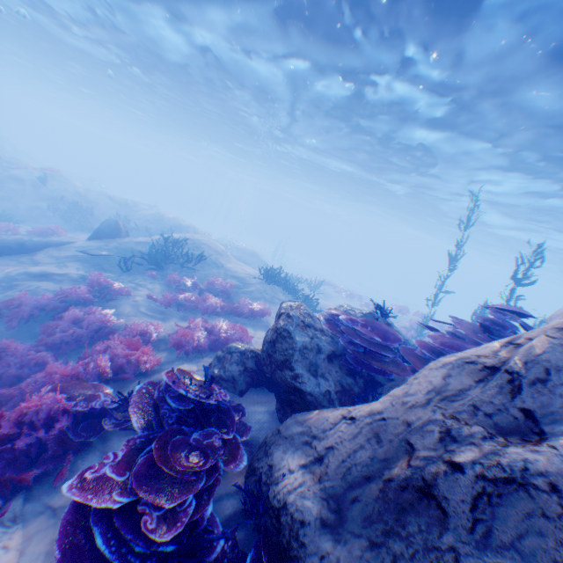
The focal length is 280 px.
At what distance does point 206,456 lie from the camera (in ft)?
10.3

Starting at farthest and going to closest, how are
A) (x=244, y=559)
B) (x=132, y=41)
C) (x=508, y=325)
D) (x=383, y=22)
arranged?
(x=132, y=41)
(x=383, y=22)
(x=508, y=325)
(x=244, y=559)

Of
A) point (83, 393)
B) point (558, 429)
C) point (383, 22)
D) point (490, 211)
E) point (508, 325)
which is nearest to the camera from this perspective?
point (558, 429)

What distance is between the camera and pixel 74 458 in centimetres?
406

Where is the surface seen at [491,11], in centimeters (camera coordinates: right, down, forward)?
(579, -744, 777)

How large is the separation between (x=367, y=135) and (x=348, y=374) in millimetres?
18140

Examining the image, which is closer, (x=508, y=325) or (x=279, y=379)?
(x=279, y=379)

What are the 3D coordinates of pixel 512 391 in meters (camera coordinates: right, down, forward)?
(2.24, 1.07, 2.73)

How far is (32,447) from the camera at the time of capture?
379 cm

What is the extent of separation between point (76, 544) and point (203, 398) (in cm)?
167

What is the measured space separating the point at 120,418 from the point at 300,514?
3.21 m

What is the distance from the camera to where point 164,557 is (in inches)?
104

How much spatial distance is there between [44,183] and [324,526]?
2646cm

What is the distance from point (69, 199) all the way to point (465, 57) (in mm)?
24932

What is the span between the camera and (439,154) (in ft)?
57.3

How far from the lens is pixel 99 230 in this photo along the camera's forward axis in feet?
44.2

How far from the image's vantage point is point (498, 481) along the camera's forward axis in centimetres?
223

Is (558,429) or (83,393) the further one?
(83,393)

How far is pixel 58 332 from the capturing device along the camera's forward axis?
7.21 metres

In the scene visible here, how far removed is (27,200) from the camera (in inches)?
771

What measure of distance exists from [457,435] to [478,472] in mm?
404

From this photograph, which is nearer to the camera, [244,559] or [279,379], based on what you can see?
[244,559]

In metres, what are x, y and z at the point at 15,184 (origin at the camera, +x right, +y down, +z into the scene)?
(-18.77, -6.86, 19.86)
